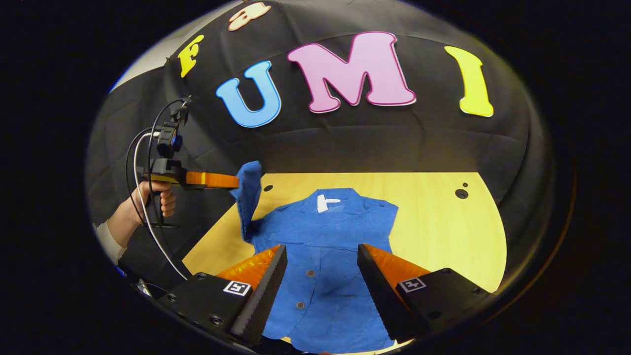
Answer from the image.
How distant is point x=360, y=195 from the blue garment near x=323, y=261?
[a] 0.30 meters
[b] 0.85 meters
[c] 1.43 meters
[d] 0.51 meters
[a] 0.30 meters

Is the blue garment near x=323, y=261 nearer than 0.6 meters to the camera or not?
[a] No
[b] Yes
[b] Yes

Camera-to-yellow table near x=443, y=222 range?
[a] 0.33 meters
[b] 0.19 meters
[a] 0.33 meters

